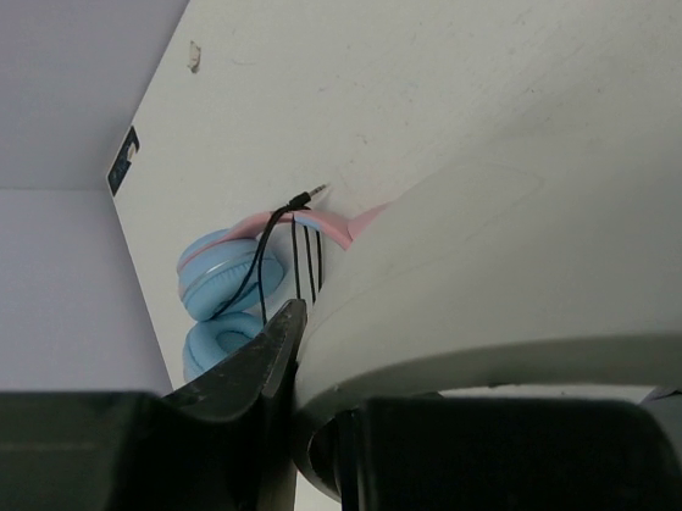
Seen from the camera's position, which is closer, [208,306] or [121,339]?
[208,306]

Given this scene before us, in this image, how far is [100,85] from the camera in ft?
1.716

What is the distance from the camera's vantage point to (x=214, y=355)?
0.360 metres

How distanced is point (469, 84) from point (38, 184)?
57.6cm

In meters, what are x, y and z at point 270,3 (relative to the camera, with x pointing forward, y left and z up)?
(0.386, 0.057, 0.204)

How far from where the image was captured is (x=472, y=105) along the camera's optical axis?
0.271 metres

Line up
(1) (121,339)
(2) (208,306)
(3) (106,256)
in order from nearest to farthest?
1. (2) (208,306)
2. (1) (121,339)
3. (3) (106,256)

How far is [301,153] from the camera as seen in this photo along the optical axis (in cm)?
37.4

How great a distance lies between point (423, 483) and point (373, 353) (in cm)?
3.6

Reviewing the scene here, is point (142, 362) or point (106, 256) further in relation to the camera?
point (106, 256)

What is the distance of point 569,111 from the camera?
9.23 inches

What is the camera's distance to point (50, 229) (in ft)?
1.970

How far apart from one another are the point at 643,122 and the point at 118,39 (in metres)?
0.477

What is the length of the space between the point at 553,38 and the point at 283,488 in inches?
9.63

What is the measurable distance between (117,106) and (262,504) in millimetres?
591

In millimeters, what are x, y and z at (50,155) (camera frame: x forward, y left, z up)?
(579, 353, 122)

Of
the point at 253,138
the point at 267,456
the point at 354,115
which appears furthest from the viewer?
the point at 253,138

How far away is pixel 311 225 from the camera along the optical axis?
320 millimetres

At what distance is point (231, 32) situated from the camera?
0.426 meters

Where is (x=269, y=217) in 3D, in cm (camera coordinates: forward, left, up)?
(34.0, 5.1, 2.7)

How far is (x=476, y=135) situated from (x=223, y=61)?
10.69 inches

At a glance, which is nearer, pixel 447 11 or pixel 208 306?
pixel 447 11

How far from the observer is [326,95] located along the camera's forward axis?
351 millimetres
